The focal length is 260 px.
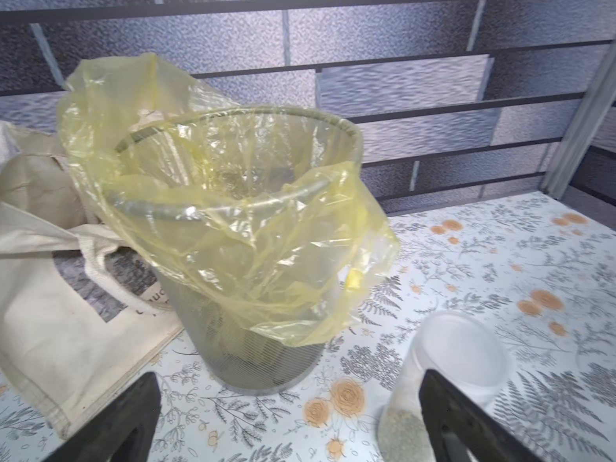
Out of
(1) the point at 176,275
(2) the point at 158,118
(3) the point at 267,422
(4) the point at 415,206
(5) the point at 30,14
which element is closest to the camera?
(1) the point at 176,275

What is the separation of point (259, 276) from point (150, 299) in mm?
263

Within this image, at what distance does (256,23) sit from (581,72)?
0.703 meters

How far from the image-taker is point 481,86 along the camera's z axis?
0.582 meters

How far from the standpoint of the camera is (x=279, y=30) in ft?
1.406

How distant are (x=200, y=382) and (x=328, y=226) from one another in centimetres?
29.0

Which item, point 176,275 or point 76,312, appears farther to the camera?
point 76,312

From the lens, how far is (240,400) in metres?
0.322

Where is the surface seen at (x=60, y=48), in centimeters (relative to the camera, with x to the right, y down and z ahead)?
(-35.9, -24.7, 35.4)

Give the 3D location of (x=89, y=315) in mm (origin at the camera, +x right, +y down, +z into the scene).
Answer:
(-257, 93, 290)

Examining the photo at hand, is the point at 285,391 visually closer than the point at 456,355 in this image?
No

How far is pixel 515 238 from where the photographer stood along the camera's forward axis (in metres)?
0.576

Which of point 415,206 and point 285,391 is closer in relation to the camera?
point 285,391

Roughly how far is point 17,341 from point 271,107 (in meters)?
0.360

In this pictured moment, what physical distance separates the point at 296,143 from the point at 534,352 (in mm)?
410

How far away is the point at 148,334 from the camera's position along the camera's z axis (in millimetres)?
350

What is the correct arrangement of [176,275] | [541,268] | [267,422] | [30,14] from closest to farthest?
[176,275] → [267,422] → [30,14] → [541,268]

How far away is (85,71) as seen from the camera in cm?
18.0

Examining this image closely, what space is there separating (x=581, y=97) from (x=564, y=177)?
0.179 metres

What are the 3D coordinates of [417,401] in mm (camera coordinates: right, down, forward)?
(80, 119, 205)

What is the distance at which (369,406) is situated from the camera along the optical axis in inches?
12.70

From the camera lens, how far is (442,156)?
2.120 feet

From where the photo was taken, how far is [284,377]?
0.312m
